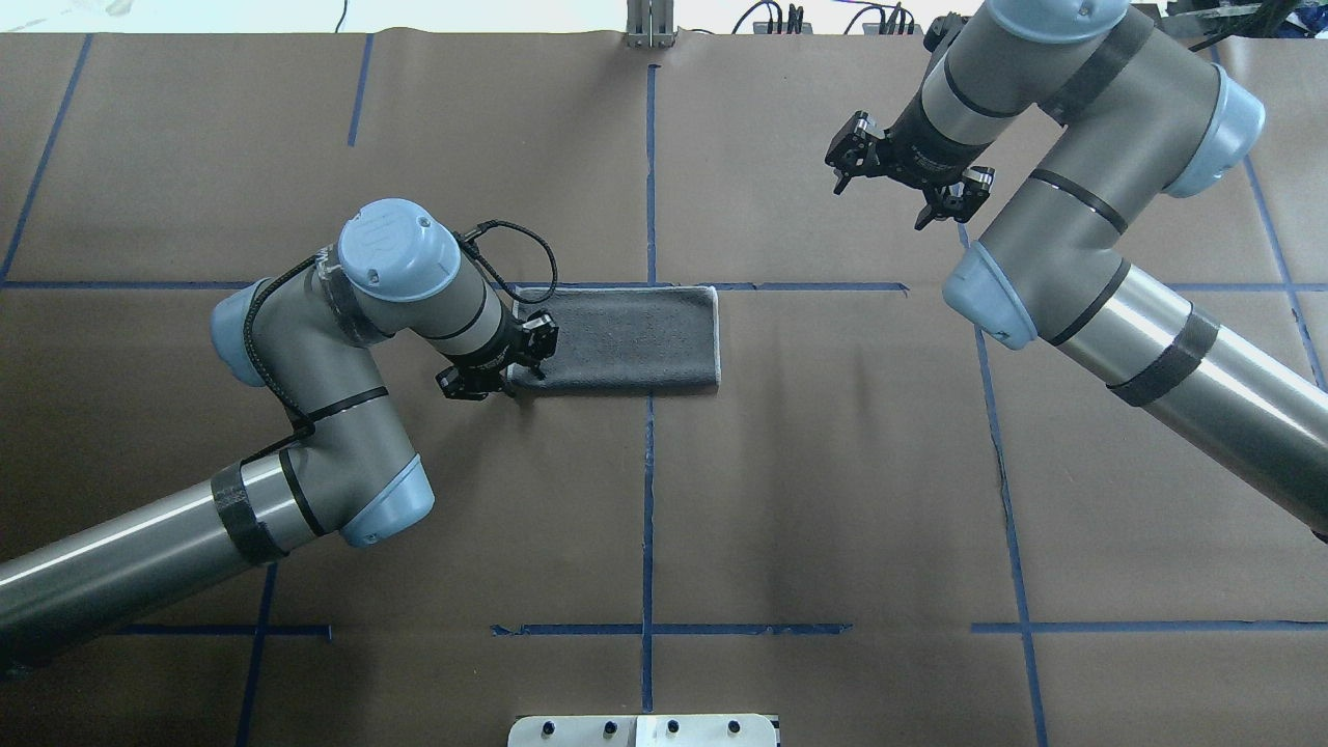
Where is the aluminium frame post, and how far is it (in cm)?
(651, 23), 99.1 cm
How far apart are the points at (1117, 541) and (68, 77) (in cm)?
145.3
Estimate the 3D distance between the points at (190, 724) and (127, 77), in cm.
85.4
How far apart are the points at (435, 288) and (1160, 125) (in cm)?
50.7
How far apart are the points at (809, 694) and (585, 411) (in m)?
0.385
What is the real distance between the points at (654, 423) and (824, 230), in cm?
33.7
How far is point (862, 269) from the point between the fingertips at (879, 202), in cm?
15.5
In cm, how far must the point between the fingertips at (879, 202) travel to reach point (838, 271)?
15.6
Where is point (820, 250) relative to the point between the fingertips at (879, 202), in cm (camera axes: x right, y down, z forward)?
-2.7, 2.2, 16.3
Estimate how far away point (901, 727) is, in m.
0.727
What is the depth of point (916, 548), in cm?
78.9
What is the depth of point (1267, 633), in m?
0.766
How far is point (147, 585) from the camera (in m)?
0.502
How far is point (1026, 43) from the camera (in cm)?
47.2
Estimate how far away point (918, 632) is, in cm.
75.8
